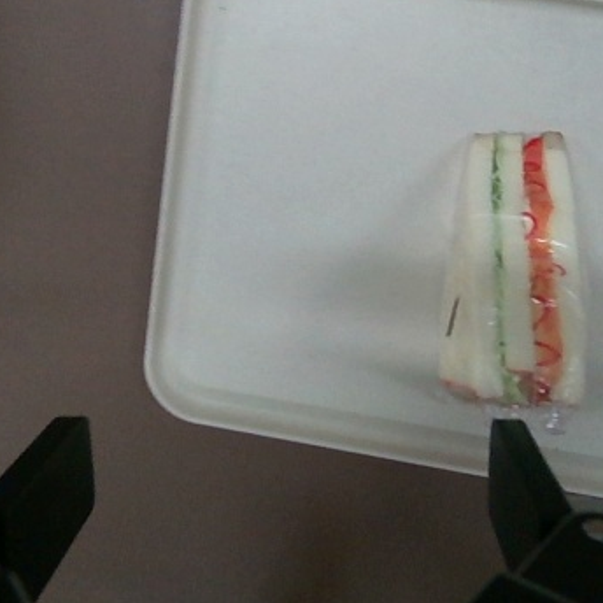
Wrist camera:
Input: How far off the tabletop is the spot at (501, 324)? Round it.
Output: 3 cm.
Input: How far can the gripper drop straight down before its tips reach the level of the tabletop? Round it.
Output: 22 cm.
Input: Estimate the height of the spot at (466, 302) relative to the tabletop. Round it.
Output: 2 cm.
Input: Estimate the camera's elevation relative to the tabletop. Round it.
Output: 37 cm.
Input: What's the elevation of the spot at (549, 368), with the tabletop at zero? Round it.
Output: 3 cm.
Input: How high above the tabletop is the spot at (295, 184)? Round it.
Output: 0 cm.
